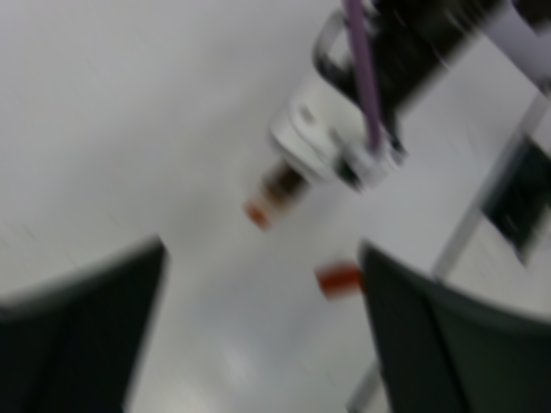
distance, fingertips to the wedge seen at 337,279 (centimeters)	31.4
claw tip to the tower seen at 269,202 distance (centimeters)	24.1
